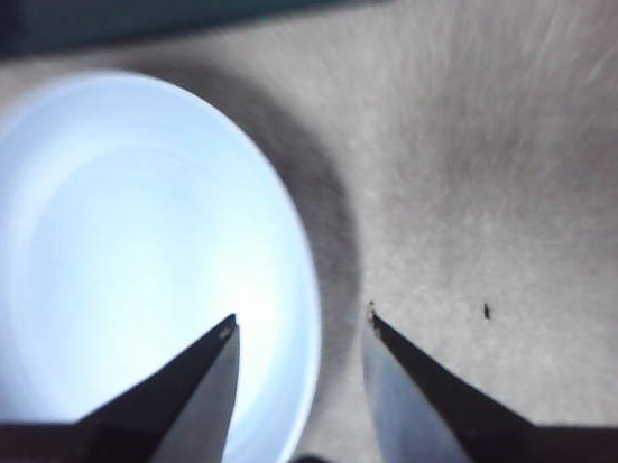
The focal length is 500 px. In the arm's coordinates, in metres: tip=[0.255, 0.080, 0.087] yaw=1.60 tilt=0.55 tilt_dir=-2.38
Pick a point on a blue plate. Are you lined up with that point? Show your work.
Blue plate: pixel (103, 287)
Where the gripper would land: (380, 311)
Error right in the image ≈ -0.134 m
Error up in the image ≈ 0.003 m
Image right, in the arm's axes = (cos(yaw), sin(yaw)) = (cos(1.60), sin(1.60)) = (-0.029, 1.000)
Image up, in the arm's axes = (-sin(yaw), cos(yaw)) = (-1.000, -0.029)
Move = error right · image right + error up · image up = -0.134 · (-0.029, 1.000) + 0.003 · (-1.000, -0.029) = (0.001, -0.134) m
New position = tip + move = (0.255, 0.080) + (0.001, -0.134) = (0.256, -0.054) m
Distance to move = √(0.001² + (-0.134)²) = 0.134 m
Lined up (within 0.02 m)? 0.134 ≥ 0.02, so no
